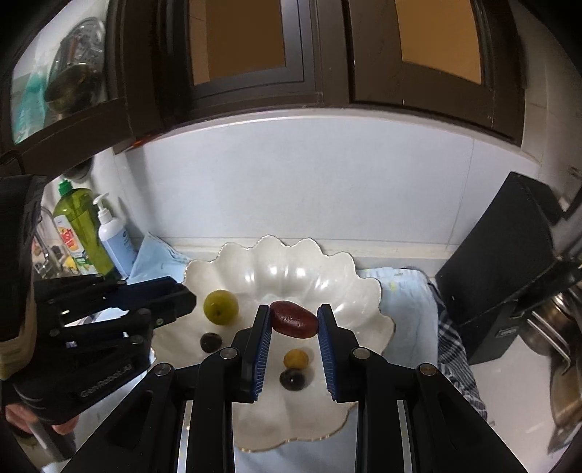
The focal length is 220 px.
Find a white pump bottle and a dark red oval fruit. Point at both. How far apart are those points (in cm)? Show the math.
White pump bottle: at (115, 237), depth ~ 32.8 cm
Dark red oval fruit: at (294, 319), depth ~ 12.4 cm
Difference in the image plane ~ 34.6 cm
Depth difference = 32.8 - 12.4 = 20.4 cm
Total distance = sqrt(difference in the image plane**2 + depth difference**2) = sqrt(34.6**2 + 20.4**2) = 40.2 cm
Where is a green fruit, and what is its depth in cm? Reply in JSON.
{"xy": [220, 305], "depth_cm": 27.0}
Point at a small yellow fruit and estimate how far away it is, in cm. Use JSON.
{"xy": [295, 358], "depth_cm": 22.6}
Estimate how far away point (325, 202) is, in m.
0.31
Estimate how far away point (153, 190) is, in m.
0.33
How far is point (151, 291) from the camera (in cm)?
14.4
